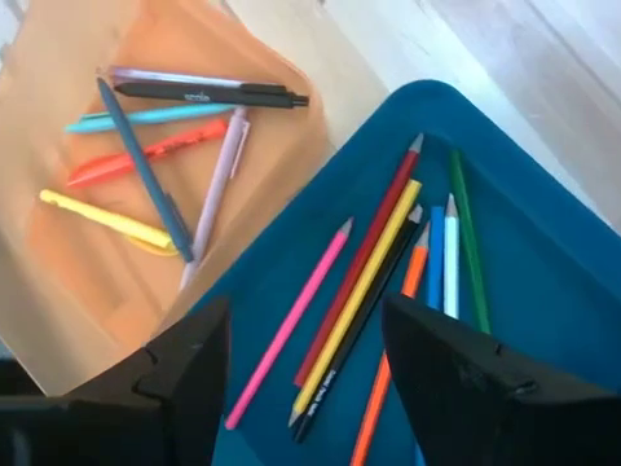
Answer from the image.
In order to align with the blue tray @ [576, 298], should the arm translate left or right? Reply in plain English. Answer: Right, I think.
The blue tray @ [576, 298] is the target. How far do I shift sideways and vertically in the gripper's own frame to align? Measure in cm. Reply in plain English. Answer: Move the gripper 15 centimetres right and 5 centimetres down.
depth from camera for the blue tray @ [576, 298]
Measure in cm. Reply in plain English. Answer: 22 centimetres, roughly.
